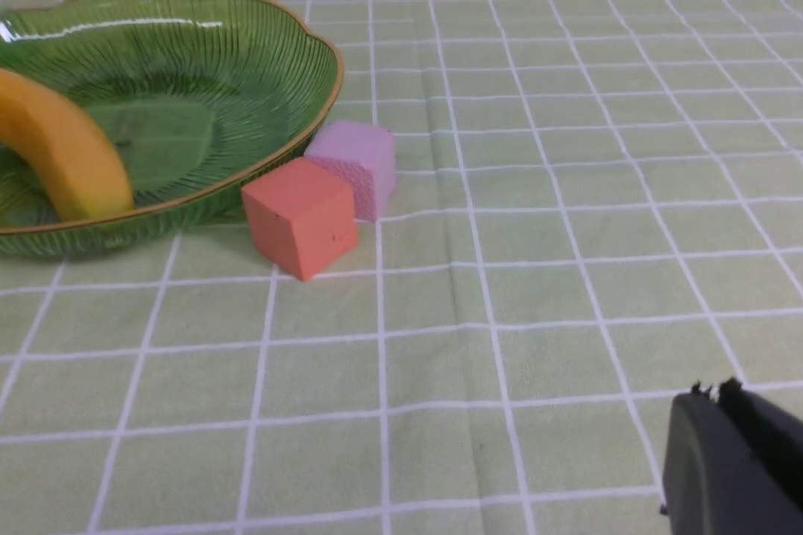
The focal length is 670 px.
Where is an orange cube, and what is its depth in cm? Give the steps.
Pixel: (297, 199)
Opposite edges: (255, 244), (352, 191)
Apparent size = sqrt((352 - 255)^2 + (244 - 191)^2) = 111 px
Actual size: about 5.6 cm
Distance from the camera = focal length * actual size / apparent size = 670 * 5.6 / 111 = 33.8 cm
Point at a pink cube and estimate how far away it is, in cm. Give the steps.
Pixel: (354, 146)
Opposite edges: (330, 124), (390, 194)
Apparent size = sqrt((390 - 330)^2 + (194 - 124)^2) = 92 px
Actual size: about 4.8 cm
Distance from the camera = focal length * actual size / apparent size = 670 * 4.8 / 92 = 35.0 cm
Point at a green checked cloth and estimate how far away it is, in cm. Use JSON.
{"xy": [641, 238], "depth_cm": 36.2}
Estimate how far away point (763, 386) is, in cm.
29.2
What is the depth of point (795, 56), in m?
0.530
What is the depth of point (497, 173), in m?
0.404
